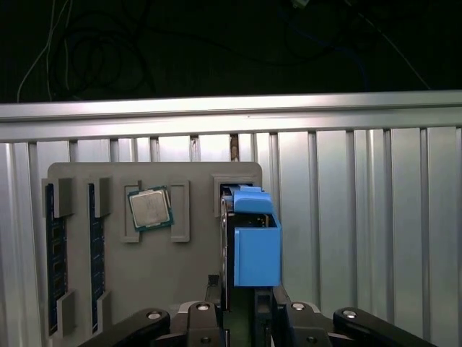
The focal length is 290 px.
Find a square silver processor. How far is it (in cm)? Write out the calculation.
Pixel: (149, 209)
Opposite edges: (146, 190), (154, 225)
Apparent size = sqrt((154 - 146)^2 + (225 - 190)^2) = 36 px
Real size ≈ 3.4 cm
Depth = focal length * real size / apparent size = 290 * 3.4 / 36 = 27.4 cm
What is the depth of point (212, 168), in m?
0.281
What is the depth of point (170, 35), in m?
1.065
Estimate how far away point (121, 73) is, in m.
1.067
